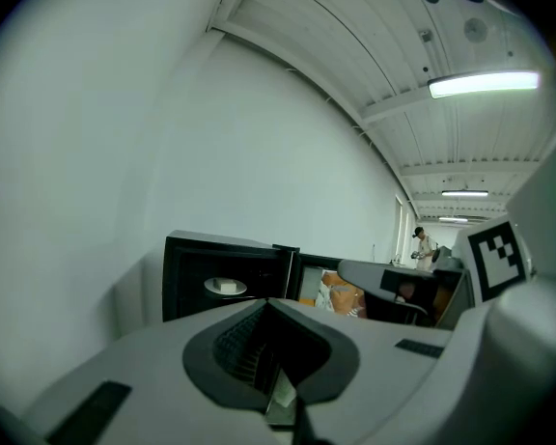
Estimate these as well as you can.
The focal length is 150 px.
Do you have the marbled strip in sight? nope
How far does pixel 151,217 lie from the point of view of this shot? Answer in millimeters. 592 mm
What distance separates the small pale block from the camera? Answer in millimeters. 445 mm
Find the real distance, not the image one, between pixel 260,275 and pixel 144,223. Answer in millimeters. 645 mm
